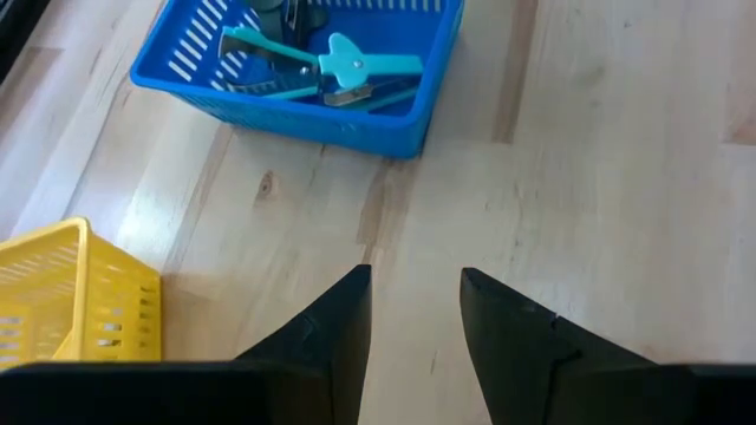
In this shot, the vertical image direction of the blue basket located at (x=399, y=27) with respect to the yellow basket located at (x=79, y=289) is up.
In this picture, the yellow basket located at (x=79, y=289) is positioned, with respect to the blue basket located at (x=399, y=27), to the left.
